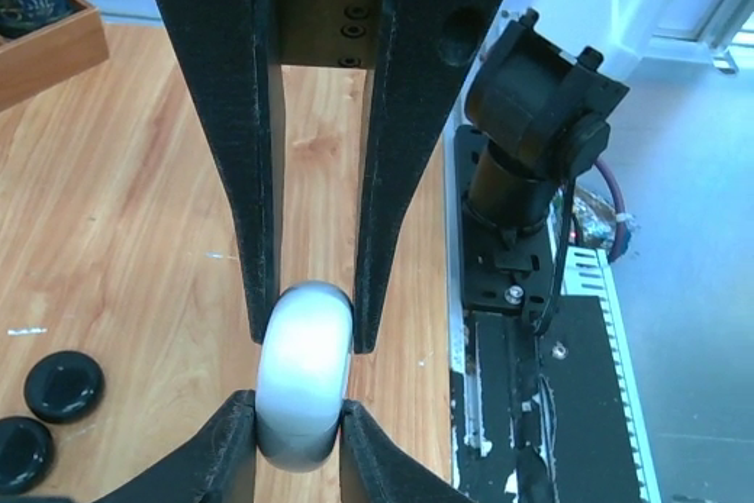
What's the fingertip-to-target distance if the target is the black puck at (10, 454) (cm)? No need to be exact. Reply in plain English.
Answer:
The straight-line distance between the gripper tips and the black puck at (10, 454) is 25 cm.
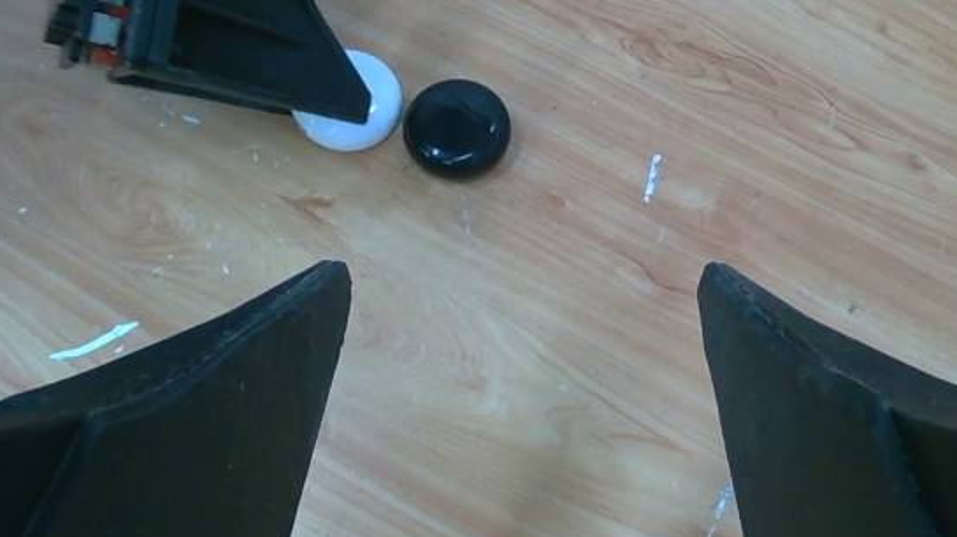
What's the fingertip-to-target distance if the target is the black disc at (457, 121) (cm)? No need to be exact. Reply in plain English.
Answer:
The straight-line distance between the gripper tips and the black disc at (457, 121) is 17 cm.
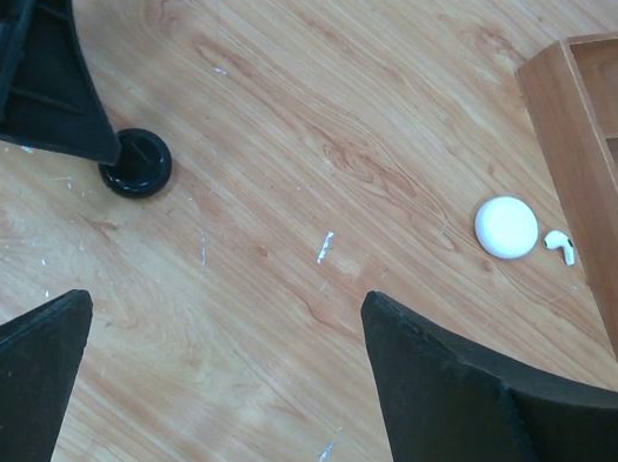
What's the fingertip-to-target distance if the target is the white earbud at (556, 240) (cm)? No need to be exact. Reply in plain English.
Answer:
The straight-line distance between the gripper tips and the white earbud at (556, 240) is 34 cm.
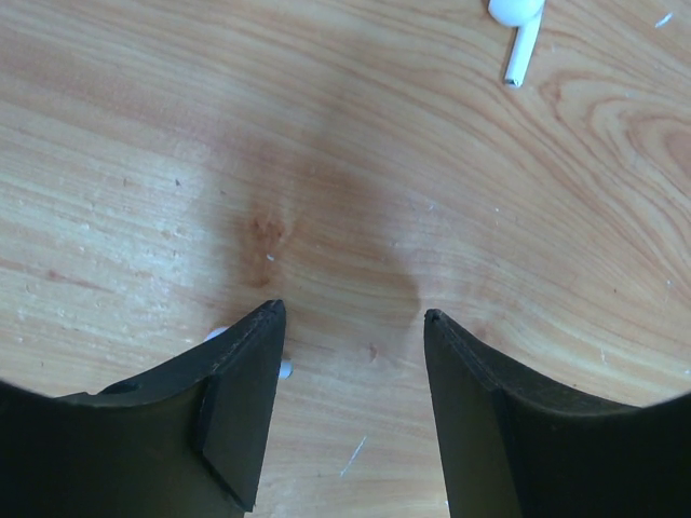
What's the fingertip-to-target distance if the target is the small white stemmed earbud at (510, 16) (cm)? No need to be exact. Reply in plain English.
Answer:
The straight-line distance between the gripper tips and the small white stemmed earbud at (510, 16) is 11 cm.
